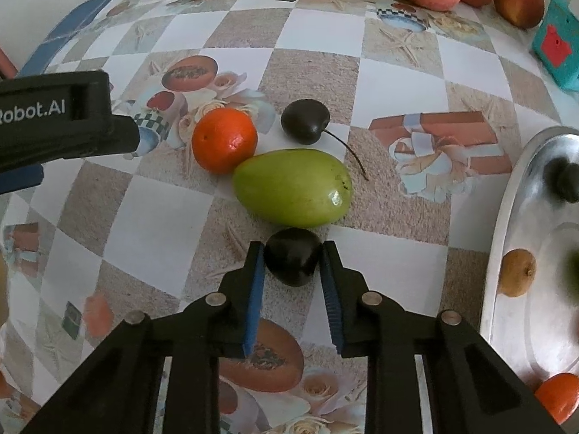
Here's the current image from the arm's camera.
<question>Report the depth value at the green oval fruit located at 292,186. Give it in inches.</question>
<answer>The estimated depth of the green oval fruit located at 292,186 from the camera is 4.4 inches.</answer>
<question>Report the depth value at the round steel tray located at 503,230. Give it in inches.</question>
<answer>The estimated depth of the round steel tray located at 503,230 from the camera is 3.6 inches.</answer>
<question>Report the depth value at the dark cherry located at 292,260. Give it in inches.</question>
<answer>The estimated depth of the dark cherry located at 292,260 from the camera is 4.2 inches.</answer>
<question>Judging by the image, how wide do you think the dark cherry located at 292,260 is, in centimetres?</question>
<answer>The real width of the dark cherry located at 292,260 is roughly 2.3 centimetres.</answer>
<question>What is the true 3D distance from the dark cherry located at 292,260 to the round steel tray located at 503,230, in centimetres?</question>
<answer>From the dark cherry located at 292,260 to the round steel tray located at 503,230 it is 9.7 centimetres.</answer>
